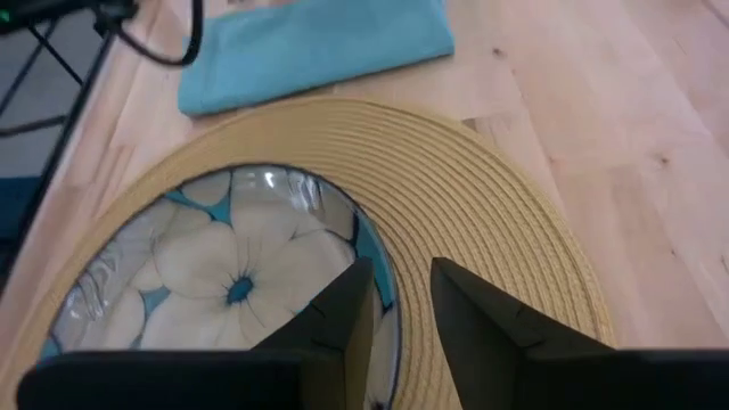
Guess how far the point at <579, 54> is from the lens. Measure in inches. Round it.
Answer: 10
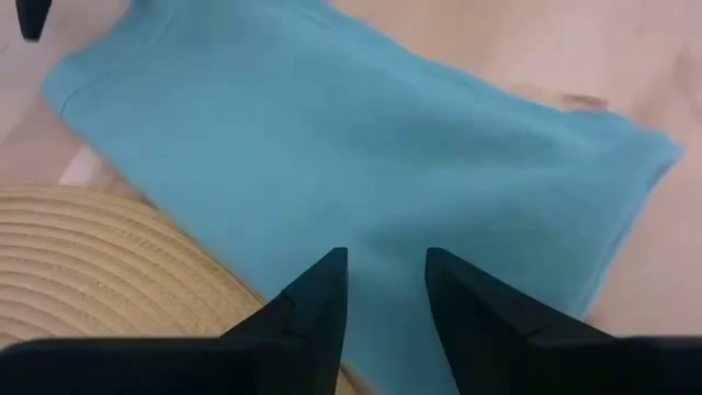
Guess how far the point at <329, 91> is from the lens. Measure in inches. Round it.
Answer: 6
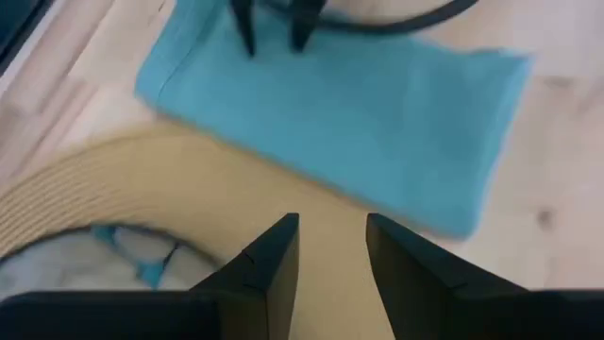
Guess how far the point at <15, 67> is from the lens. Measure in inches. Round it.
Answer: 10
